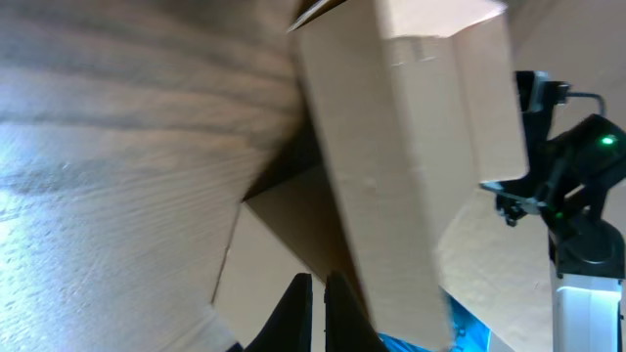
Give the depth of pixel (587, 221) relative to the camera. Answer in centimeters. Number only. 34.6
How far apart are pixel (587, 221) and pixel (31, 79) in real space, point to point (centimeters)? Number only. 46.1
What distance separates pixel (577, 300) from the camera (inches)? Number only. 14.3
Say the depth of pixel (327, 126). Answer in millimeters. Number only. 130
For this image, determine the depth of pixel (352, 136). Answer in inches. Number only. 4.9
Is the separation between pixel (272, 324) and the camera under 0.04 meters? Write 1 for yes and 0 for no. 0
